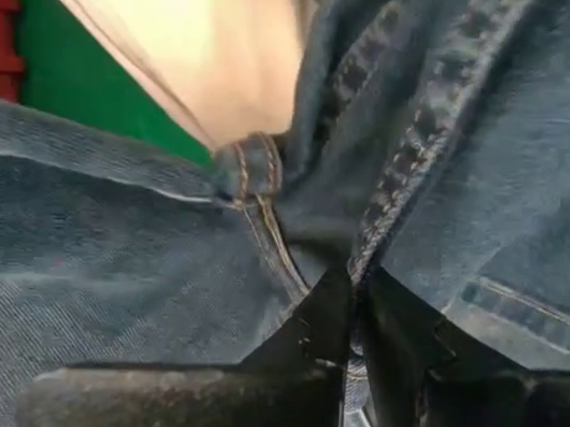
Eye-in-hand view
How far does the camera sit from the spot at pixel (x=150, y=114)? about 9.0 inches
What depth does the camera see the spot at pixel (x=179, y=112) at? about 7.0 inches
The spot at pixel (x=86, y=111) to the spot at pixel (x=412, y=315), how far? about 9.1 inches
